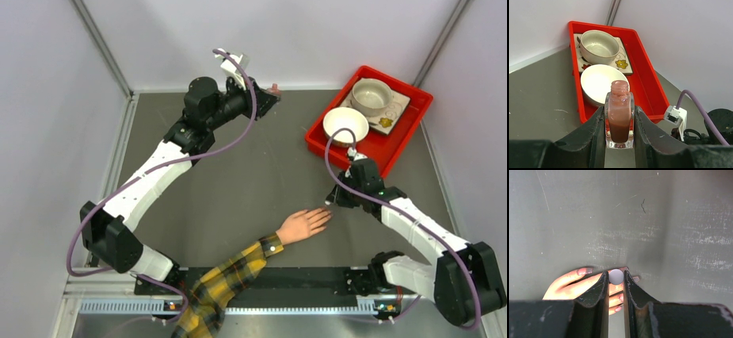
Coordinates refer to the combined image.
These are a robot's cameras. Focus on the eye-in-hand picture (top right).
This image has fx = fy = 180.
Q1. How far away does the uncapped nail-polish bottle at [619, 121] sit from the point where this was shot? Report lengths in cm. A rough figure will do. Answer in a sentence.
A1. Measured from the camera, the uncapped nail-polish bottle at [619, 121] is 11cm away.

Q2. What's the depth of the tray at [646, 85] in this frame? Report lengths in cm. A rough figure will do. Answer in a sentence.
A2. The camera is separated from the tray at [646, 85] by 68cm.

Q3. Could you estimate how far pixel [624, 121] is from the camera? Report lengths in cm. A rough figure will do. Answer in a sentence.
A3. From the viewpoint of this photo, pixel [624, 121] is 12cm away.

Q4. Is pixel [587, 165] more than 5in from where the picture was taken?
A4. no

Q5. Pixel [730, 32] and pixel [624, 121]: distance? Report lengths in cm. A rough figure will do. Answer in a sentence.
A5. Going straight from pixel [730, 32] to pixel [624, 121] covers 63cm.

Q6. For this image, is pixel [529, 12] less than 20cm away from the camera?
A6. no

